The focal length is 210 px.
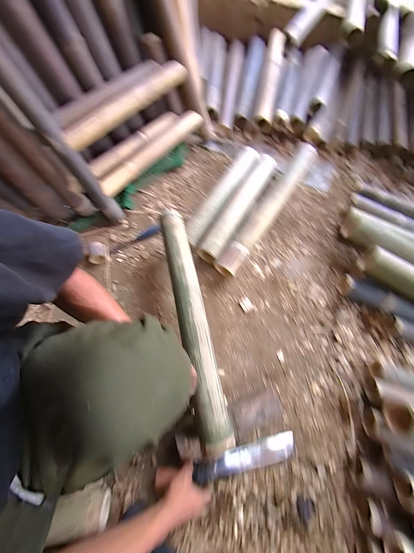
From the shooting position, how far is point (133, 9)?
729mm

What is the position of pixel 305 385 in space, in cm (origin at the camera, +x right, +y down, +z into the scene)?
(28.0, 30.8, 59.3)

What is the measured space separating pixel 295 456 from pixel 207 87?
1.476 metres

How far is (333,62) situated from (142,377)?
4.525ft

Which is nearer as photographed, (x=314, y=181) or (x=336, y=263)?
(x=336, y=263)

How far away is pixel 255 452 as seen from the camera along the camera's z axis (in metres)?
0.526

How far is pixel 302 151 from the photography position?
801 mm

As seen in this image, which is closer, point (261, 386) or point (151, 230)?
point (261, 386)

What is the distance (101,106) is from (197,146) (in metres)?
0.400

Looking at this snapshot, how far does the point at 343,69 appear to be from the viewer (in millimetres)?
1011

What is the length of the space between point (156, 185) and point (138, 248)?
29.2 cm

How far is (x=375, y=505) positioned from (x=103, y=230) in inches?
42.02

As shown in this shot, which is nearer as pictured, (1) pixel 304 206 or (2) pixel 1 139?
(2) pixel 1 139

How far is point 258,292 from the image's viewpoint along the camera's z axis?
27.30 inches

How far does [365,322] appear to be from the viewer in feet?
2.144

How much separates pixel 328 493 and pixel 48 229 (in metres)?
0.772

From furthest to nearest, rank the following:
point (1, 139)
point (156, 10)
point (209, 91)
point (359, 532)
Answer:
point (209, 91) > point (156, 10) > point (1, 139) > point (359, 532)

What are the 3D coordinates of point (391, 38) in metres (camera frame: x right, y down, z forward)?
(0.767, -0.987, 0.870)

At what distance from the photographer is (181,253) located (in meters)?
0.587

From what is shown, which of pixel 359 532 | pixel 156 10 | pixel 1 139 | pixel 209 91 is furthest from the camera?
pixel 209 91

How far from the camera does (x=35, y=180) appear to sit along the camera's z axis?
64.8 centimetres

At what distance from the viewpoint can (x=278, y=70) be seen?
37.05 inches

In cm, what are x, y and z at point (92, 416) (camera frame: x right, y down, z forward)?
(-7.6, 9.3, 13.9)
